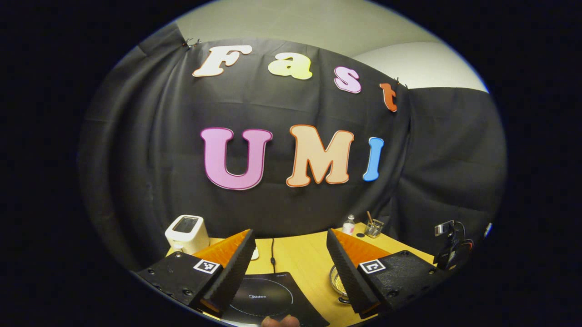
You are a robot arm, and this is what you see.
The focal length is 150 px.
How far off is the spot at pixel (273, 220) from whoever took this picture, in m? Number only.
0.64
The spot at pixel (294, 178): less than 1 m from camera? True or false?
true
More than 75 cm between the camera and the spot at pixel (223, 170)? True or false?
false
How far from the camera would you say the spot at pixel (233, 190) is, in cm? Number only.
57
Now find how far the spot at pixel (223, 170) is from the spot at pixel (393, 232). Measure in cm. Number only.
135
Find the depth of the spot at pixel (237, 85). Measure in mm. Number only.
524
